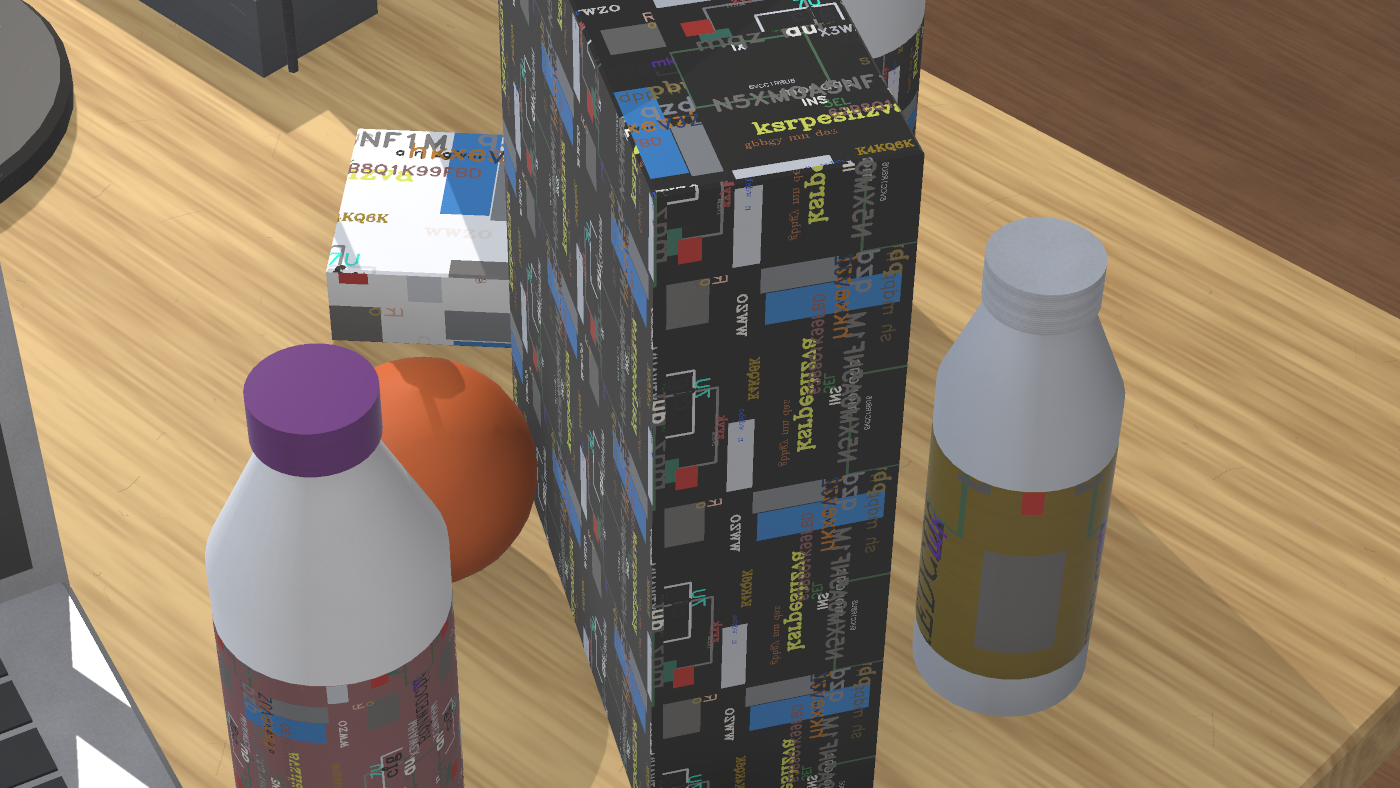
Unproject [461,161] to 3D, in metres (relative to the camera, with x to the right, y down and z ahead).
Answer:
(-0.075, -0.073, 0.943)

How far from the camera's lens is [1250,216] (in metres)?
2.355

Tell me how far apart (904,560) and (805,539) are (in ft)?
0.475

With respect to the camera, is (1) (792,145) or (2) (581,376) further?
(2) (581,376)

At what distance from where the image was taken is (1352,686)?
2.699 feet

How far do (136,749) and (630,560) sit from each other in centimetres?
14.9

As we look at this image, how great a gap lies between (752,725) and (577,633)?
3.62 inches

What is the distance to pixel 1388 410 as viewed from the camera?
90.6cm

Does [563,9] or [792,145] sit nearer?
[792,145]

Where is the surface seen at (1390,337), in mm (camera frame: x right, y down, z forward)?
(215, -18, 931)

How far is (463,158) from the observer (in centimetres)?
94.4

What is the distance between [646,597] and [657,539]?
0.082ft

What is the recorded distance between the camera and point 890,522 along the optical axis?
2.362 feet

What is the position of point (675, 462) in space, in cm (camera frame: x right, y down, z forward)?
(-0.6, 1.6, 68.6)

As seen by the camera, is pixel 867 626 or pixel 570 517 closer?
pixel 867 626

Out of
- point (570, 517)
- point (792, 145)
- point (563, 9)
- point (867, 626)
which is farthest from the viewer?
point (570, 517)

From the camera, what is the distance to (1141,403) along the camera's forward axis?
907 millimetres

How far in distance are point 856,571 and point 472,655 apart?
14.4 centimetres

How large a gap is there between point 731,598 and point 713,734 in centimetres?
4.9

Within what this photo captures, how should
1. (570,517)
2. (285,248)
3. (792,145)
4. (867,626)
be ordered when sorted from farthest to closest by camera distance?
(285,248), (570,517), (867,626), (792,145)

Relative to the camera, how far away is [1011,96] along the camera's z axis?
2.467 metres

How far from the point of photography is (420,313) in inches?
35.93

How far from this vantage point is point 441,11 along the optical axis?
1.053m
